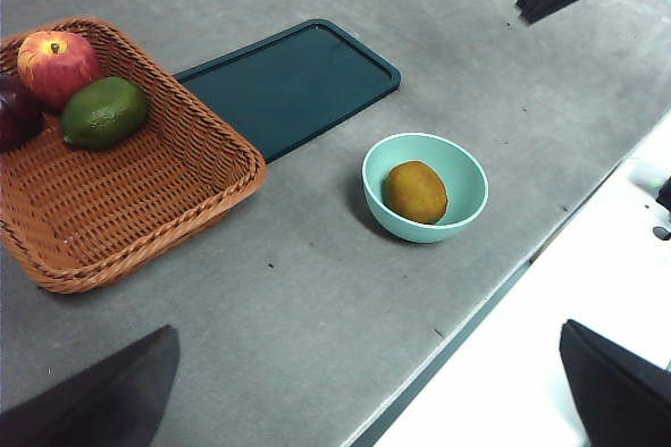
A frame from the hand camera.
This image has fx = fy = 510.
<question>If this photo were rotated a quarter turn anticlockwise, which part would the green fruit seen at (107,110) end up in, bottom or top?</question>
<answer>bottom</answer>
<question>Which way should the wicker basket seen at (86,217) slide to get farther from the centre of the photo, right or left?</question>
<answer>left</answer>
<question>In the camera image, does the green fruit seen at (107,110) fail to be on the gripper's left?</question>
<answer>no</answer>
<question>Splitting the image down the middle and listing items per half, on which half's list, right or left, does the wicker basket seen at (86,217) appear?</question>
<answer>left</answer>
